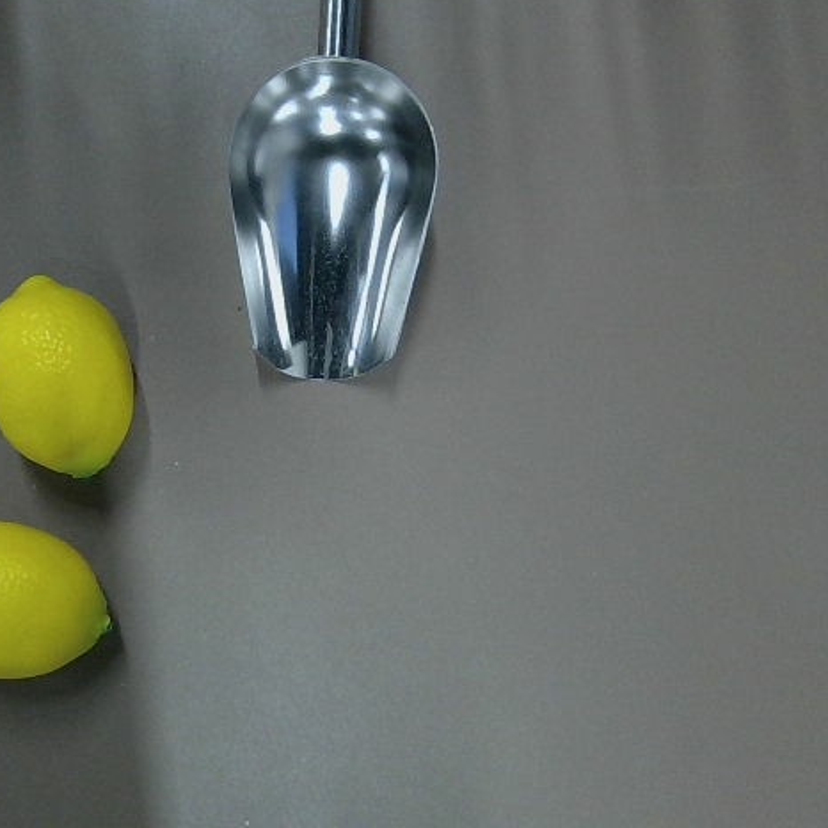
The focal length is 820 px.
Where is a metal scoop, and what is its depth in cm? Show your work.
Pixel: (333, 157)
Endpoints: (231, 176), (436, 176)
Apparent span = 436 - 231 = 205 px
True span ≈ 9.5 cm
Distance = focal length · true span / apparent span = 820 · 9.5 / 205 = 38.0 cm
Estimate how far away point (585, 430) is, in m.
0.420
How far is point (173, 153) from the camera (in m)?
0.412
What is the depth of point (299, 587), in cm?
41.3
